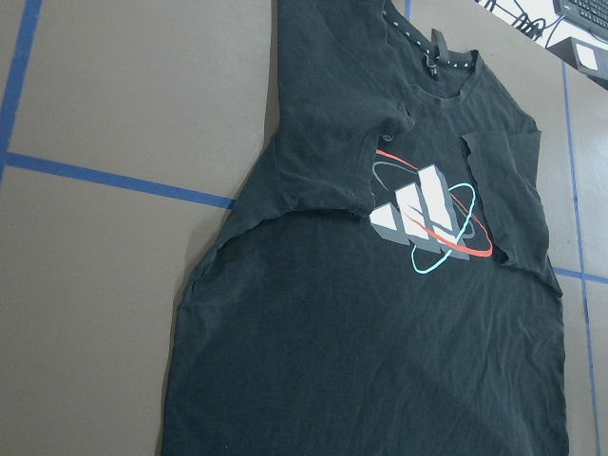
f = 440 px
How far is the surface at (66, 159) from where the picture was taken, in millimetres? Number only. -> 329
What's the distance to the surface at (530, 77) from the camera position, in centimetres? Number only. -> 74
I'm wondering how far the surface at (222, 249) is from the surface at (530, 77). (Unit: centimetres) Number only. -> 63
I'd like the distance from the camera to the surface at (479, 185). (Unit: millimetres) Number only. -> 597
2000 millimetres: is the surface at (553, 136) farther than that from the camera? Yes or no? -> No.
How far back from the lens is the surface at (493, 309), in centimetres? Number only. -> 57
